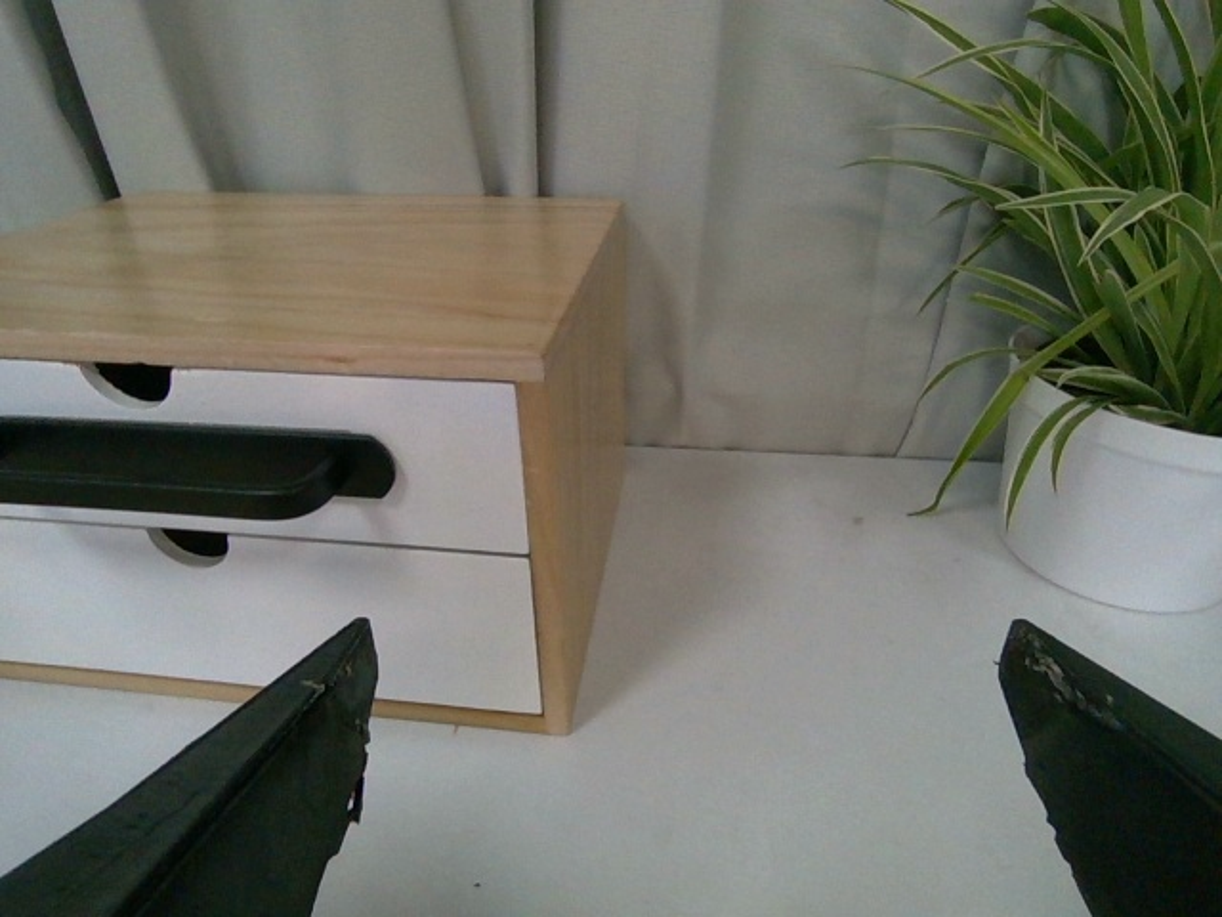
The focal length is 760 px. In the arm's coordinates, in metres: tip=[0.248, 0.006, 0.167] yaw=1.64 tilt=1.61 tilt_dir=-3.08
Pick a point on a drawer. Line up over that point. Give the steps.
Drawer: at (449, 442)
Where the gripper would land: below the image
Offset right in the image ≈ -0.070 m
Offset up in the image ≈ 0.185 m
Image right, in the arm's axes = (cos(yaw), sin(yaw)) = (cos(1.64), sin(1.64)) = (-0.069, 0.998)
Image up, in the arm's axes = (-sin(yaw), cos(yaw)) = (-0.998, -0.069)
Move = offset right · image right + offset up · image up = -0.070 · (-0.069, 0.998) + 0.185 · (-0.998, -0.069) = (-0.180, -0.083) m
New position = tip + move = (0.248, 0.006) + (-0.180, -0.083) = (0.068, -0.077) m
Length of the move = √((-0.180)² + (-0.083)²) = 0.198 m
Lined up before the move (within 0.02 m)? 0.198 ≥ 0.02, so no
